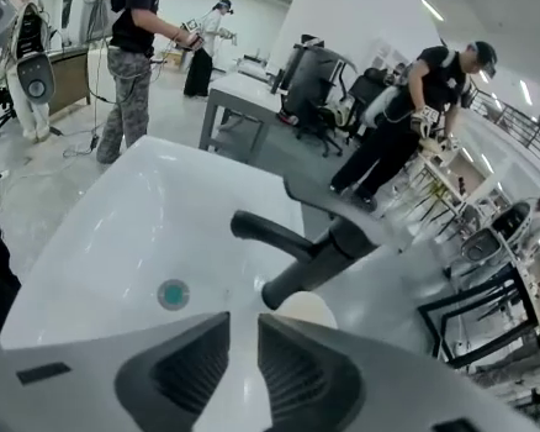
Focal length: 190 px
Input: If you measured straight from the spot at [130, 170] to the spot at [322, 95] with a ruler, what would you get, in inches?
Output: about 101.3 in
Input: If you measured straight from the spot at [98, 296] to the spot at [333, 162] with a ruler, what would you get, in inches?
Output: about 95.1 in
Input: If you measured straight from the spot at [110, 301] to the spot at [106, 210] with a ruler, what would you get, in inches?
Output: about 5.9 in
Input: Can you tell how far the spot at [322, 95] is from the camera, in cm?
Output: about 217.2 cm
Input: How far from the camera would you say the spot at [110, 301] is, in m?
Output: about 0.167 m
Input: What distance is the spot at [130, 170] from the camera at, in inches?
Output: about 11.7 in
